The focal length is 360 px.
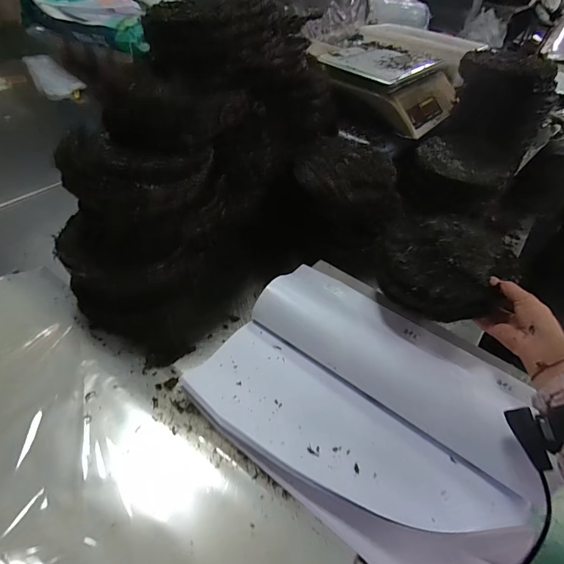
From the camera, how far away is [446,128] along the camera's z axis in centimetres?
92.5

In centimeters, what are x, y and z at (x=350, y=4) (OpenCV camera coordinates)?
(33.8, -137.4, 178.4)

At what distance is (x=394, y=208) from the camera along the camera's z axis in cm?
75.1

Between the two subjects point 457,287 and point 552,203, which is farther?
point 552,203

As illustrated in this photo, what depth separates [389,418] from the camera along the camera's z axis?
1.769ft

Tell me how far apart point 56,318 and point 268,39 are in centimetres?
56.3

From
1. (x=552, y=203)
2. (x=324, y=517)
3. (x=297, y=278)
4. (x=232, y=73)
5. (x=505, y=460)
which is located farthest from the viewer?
(x=552, y=203)

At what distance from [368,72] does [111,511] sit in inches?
39.59

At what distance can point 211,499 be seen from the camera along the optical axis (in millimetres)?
434

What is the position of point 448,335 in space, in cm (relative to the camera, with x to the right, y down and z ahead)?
(30.2, 9.7, 65.2)

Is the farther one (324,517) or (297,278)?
(297,278)

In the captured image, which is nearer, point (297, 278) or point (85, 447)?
point (85, 447)

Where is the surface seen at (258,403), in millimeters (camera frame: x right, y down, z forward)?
(-35, 178, 527)

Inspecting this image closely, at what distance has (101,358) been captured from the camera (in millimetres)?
565

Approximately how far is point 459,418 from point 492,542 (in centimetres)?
14.8

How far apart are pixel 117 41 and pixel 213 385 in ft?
3.626

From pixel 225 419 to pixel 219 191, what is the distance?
0.348 meters

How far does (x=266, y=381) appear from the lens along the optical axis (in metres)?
0.555

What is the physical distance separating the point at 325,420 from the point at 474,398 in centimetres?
21.6

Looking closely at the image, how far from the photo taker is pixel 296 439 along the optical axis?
1.629ft

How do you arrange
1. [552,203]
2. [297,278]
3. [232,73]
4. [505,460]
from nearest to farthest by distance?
[505,460], [232,73], [297,278], [552,203]

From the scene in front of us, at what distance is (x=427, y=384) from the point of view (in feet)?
1.824

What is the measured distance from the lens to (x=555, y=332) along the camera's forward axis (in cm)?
46.3
